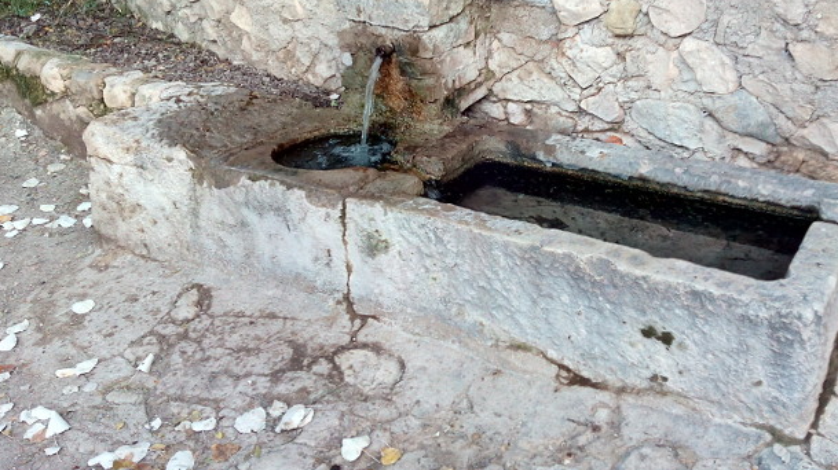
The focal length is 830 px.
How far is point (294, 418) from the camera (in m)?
2.189
